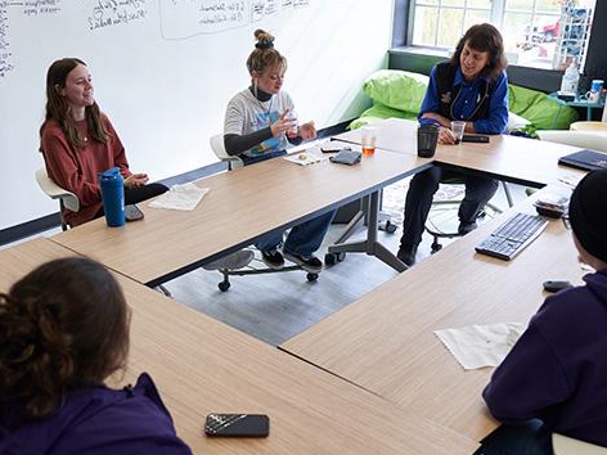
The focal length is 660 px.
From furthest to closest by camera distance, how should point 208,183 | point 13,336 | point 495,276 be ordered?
1. point 208,183
2. point 495,276
3. point 13,336

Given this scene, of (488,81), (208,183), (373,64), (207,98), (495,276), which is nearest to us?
(495,276)

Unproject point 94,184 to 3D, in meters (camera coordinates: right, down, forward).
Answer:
(-0.96, -0.20, 2.99)

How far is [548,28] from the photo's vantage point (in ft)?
19.3

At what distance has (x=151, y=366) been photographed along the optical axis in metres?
1.60

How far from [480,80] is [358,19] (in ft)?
9.04

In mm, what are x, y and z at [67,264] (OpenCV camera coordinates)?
(-366, 57, 997)

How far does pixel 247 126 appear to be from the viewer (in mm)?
3356

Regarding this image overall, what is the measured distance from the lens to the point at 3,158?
3.79 metres

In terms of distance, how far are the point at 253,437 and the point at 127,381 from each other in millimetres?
366

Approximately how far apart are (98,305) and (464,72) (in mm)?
3075

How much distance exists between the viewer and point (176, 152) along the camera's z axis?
488 centimetres

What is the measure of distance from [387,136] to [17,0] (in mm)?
2218

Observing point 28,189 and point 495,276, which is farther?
point 28,189

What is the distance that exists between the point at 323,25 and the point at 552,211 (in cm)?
368

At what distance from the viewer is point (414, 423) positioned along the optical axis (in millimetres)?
1453

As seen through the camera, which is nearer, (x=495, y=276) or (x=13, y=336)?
(x=13, y=336)

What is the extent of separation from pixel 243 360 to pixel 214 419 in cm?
26

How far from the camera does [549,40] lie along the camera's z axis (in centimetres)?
589

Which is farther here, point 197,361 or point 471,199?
point 471,199

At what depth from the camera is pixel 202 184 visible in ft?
9.61

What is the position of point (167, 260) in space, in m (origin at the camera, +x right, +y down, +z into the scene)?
(-0.45, 0.11, 2.18)

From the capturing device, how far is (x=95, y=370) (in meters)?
1.00
